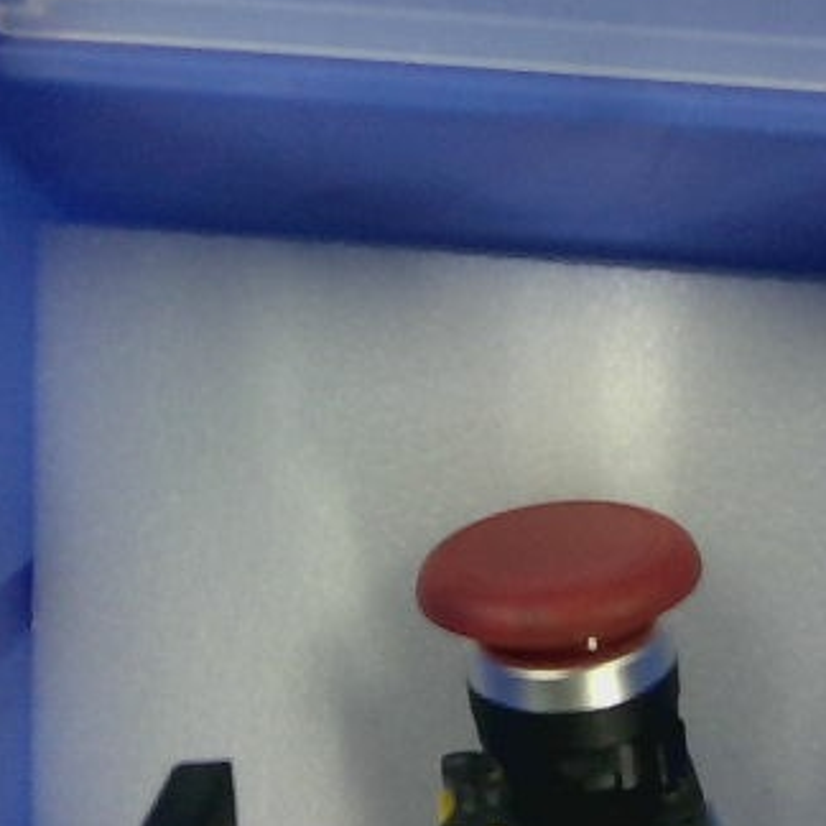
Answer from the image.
the red-capped button near (549, 582), width
In centimetres, please. The real-world width of the red-capped button near (549, 582) is close to 3.9 centimetres.
